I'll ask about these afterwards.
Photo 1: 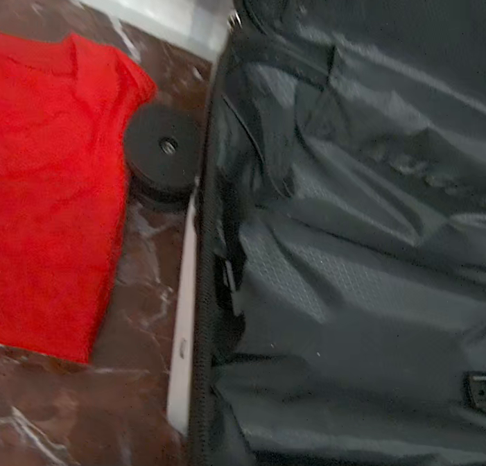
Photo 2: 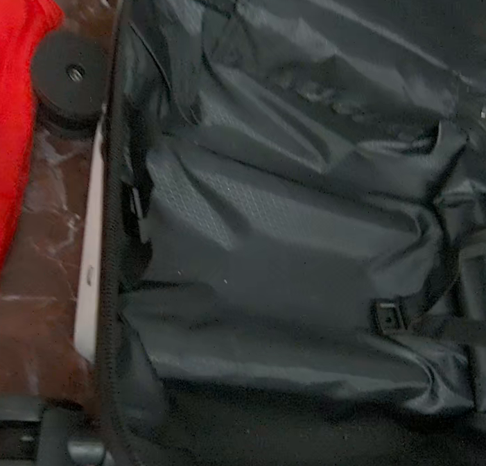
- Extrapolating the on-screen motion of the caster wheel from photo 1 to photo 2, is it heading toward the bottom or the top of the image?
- the top
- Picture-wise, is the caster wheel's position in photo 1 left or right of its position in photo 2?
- right
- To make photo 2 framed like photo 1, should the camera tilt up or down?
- up
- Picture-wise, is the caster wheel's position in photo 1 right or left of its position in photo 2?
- right
